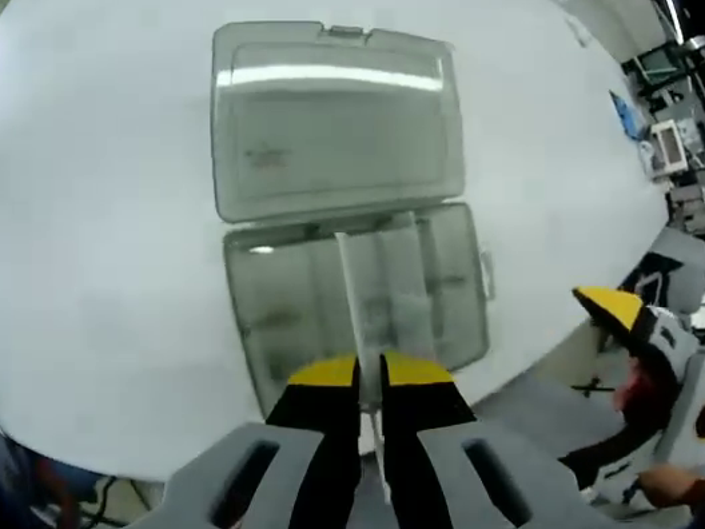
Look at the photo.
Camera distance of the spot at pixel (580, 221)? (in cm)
32
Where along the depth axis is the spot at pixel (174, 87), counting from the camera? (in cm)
16
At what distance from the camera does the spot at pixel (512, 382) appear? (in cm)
28
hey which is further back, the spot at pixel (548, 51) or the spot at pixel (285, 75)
spot at pixel (548, 51)
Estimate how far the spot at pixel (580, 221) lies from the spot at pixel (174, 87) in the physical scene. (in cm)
52
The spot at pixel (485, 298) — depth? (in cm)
19
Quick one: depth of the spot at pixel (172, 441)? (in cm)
16
